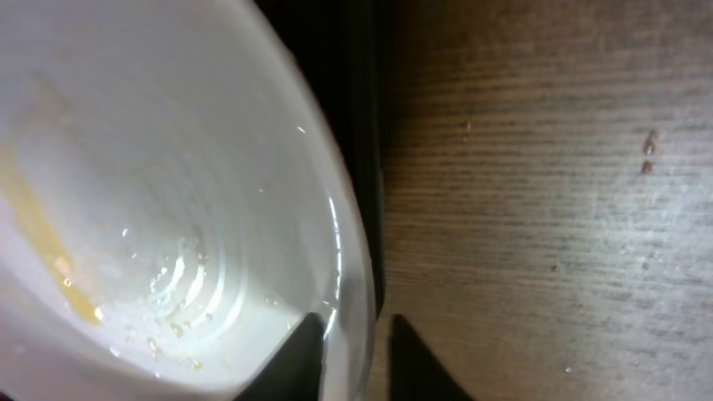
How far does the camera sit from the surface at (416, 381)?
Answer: Its depth is about 6.1 cm.
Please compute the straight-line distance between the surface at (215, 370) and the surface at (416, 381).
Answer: Estimated: 9.2 cm.
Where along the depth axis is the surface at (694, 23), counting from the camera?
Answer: That's 6.0 cm.
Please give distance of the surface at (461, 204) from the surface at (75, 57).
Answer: My estimate is 10.3 cm.
